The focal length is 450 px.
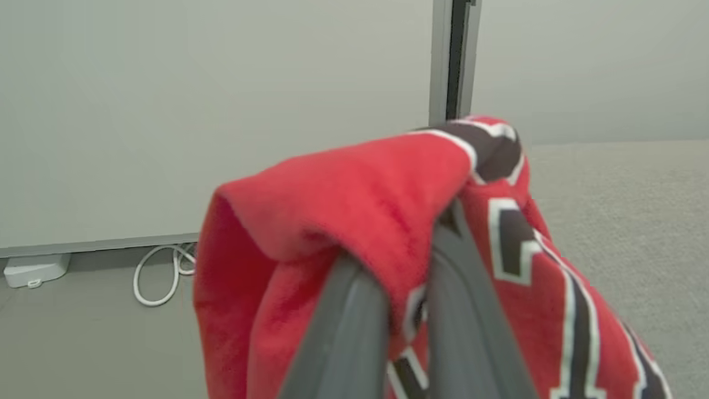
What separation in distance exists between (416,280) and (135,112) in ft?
2.484

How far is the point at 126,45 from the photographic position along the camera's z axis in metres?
0.668

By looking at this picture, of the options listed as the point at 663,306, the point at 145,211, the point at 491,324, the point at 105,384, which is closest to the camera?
the point at 491,324

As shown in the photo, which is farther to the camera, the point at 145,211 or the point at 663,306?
the point at 145,211

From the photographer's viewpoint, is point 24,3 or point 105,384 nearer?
point 24,3

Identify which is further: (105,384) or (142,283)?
(142,283)

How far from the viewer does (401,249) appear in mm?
72

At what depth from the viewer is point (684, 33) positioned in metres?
0.681

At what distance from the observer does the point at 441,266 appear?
0.071m

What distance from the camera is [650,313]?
274 millimetres

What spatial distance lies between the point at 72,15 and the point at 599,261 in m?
0.730

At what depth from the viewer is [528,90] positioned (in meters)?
0.738

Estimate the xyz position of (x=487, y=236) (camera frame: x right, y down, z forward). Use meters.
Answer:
(0.028, 0.008, 0.093)

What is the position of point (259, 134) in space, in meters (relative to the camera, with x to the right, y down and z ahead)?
(-0.158, -0.110, 0.759)

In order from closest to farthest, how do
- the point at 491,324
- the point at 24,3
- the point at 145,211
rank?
the point at 491,324 → the point at 24,3 → the point at 145,211

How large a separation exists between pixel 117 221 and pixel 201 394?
344 millimetres

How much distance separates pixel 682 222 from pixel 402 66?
0.476 metres

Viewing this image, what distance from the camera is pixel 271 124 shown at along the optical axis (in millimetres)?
751

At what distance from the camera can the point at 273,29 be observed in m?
0.664

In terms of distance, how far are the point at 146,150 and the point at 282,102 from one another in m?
0.235

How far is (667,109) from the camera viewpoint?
30.19 inches

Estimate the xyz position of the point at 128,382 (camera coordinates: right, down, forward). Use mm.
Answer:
(-322, 260, 709)

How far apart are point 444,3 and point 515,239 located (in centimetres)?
65.3
